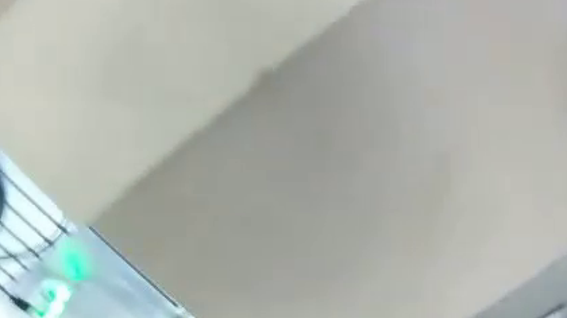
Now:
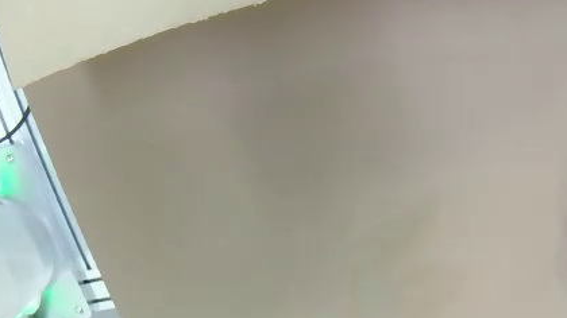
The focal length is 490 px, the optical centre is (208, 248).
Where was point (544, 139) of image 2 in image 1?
[515, 54]
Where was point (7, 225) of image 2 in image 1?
[93, 302]
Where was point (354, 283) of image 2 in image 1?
[404, 240]
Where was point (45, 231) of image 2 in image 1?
[126, 291]
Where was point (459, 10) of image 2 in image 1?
out of view
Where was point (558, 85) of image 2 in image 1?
[509, 3]
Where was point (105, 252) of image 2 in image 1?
[191, 298]
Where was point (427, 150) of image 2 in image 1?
[419, 110]
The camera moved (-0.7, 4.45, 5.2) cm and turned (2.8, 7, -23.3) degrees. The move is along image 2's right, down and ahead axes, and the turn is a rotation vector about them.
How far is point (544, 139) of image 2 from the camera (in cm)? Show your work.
Same point in image 1: (515, 54)
Lens distortion: too large to triangulate
Estimated depth ~ 30.3 cm
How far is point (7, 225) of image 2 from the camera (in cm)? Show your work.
Same point in image 1: (93, 302)
Lens distortion: too large to triangulate
Estimated depth ~ 52.2 cm
